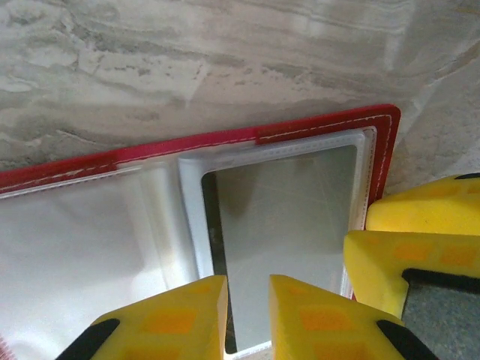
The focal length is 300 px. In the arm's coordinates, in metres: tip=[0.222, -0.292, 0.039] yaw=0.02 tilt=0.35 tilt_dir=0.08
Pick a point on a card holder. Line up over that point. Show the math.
Card holder: pixel (103, 232)
Spot straight below the gripper: (232, 260)
Error right in the picture ≈ -0.040 m
Error up in the picture ≈ 0.018 m
Picture right, in the arm's axes = (cos(yaw), sin(yaw)) = (cos(0.02), sin(0.02)) = (1.000, 0.020)
Picture up, in the arm's axes = (-sin(yaw), cos(yaw)) = (-0.020, 1.000)
Move = error right × picture right + error up × picture up = -0.040 × (1.000, 0.020) + 0.018 × (-0.020, 1.000) = (-0.040, 0.017) m
Target = tip + move = (0.222, -0.292) + (-0.040, 0.017) = (0.182, -0.275) m
Length of the move = √((-0.040)² + 0.017²) = 0.043 m
Lined up before the move (within 0.02 m)? 0.043 ≥ 0.02, so no
